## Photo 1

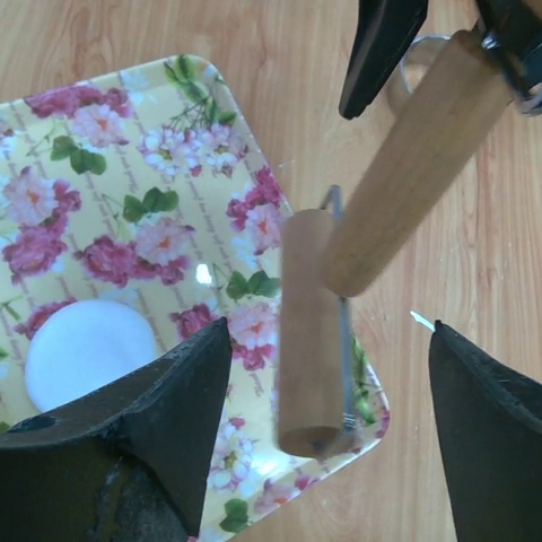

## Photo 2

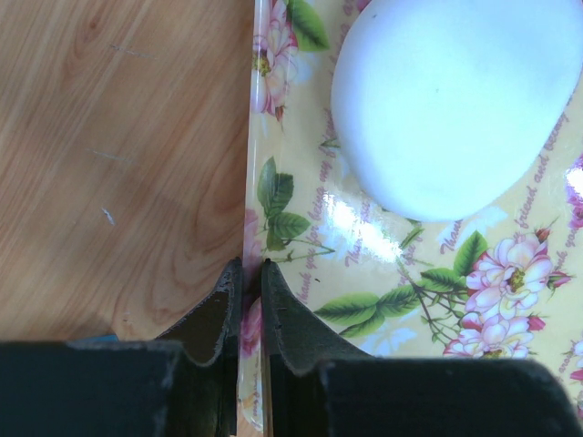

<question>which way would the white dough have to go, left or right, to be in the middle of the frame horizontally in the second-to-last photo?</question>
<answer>right</answer>
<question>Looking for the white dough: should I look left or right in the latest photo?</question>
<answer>right</answer>
